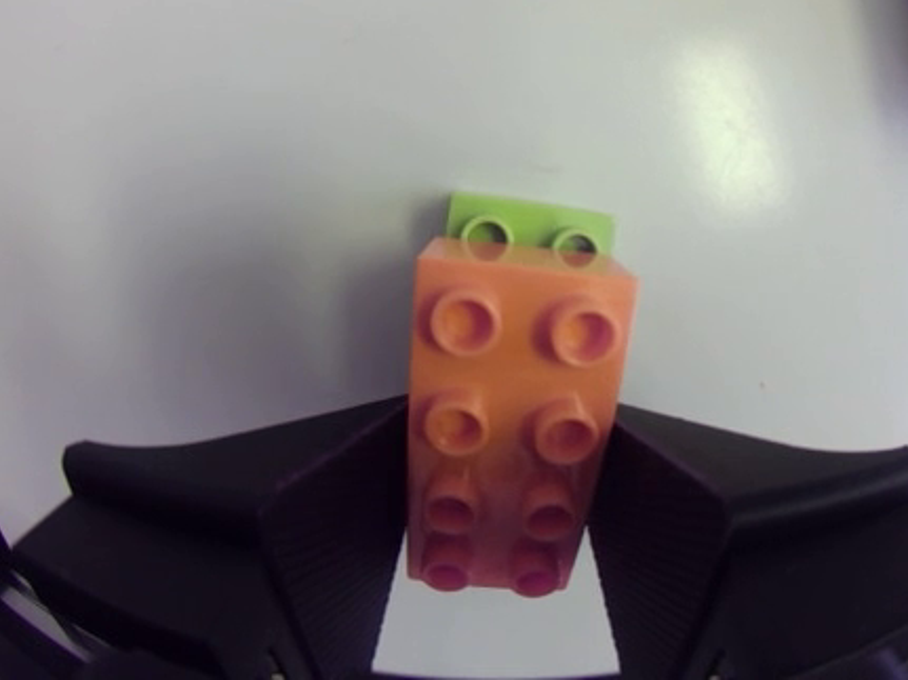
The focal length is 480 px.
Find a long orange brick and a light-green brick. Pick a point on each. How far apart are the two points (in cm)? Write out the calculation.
Long orange brick: at (504, 417), depth ≈ 7.2 cm
Light-green brick: at (527, 228), depth ≈ 8.8 cm
Difference in the image plane ≈ 3.1 cm
Depth difference = 8.8 - 7.2 = 1.6 cm
Distance = √(difference in the image plane² + depth difference²) = √(3.1² + 1.6²) = 3.5 cm
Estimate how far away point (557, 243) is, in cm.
8.6
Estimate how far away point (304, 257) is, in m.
0.105
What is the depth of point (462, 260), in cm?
6.9
